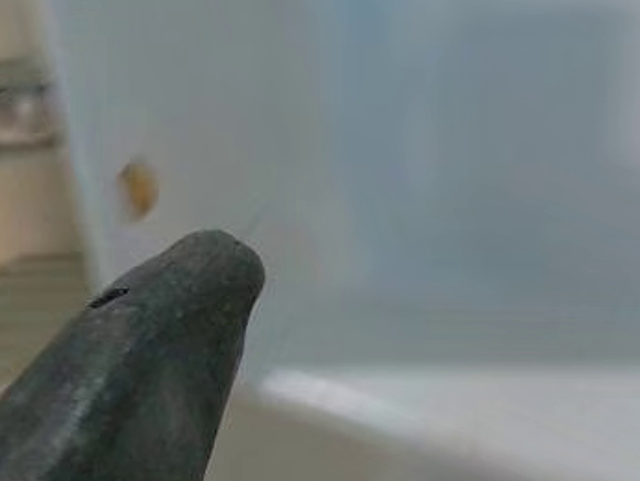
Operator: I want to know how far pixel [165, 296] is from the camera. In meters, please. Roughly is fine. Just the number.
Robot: 0.08
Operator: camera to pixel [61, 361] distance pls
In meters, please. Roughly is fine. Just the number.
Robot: 0.07
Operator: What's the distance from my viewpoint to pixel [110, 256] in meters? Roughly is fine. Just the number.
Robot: 0.21
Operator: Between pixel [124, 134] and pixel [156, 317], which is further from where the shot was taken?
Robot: pixel [124, 134]
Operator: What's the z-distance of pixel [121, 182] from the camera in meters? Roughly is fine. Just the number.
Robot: 0.21
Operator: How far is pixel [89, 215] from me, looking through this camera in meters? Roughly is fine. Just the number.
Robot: 0.20
